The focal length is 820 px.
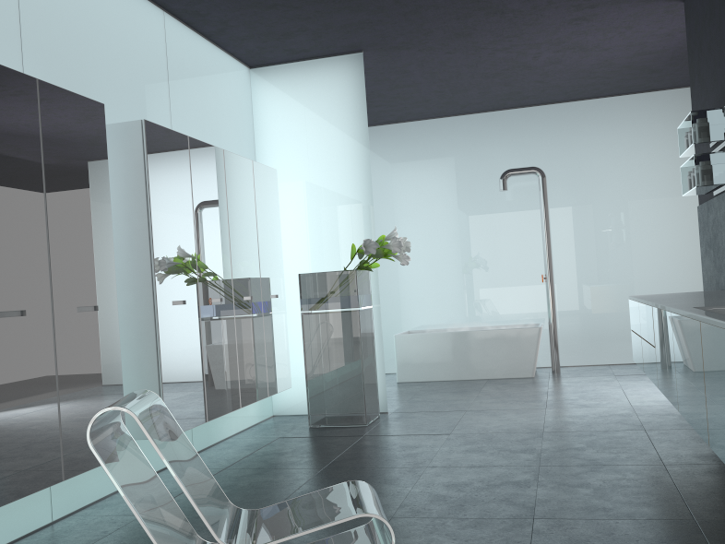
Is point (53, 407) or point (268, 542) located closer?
point (268, 542)

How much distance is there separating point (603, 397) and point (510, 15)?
398cm

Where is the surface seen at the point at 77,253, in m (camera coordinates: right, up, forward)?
(-1.65, 0.11, 4.70)

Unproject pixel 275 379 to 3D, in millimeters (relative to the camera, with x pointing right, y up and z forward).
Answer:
(-834, -1027, 7775)

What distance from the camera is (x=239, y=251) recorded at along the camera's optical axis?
7.13 m

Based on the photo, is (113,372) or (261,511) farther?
(113,372)

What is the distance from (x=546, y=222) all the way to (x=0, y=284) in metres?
8.35

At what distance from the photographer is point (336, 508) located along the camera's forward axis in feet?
12.0

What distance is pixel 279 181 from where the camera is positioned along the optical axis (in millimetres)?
8776

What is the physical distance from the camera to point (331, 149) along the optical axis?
8640mm

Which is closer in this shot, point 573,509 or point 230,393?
point 573,509

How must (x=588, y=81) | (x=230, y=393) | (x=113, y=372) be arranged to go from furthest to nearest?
(x=588, y=81) > (x=230, y=393) > (x=113, y=372)

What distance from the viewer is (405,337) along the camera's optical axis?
1114cm

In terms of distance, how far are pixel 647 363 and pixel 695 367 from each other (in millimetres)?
2202

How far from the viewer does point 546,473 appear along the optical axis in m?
5.42

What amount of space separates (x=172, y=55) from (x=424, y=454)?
396cm

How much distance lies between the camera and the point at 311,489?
5.38 metres

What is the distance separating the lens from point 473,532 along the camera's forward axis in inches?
166

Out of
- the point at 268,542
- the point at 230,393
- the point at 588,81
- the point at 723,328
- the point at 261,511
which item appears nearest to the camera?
the point at 723,328

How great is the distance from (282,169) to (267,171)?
81 centimetres

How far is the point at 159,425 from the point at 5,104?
1.88 meters

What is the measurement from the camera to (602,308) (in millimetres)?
11687

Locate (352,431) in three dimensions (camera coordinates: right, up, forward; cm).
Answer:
(-9, -147, 748)
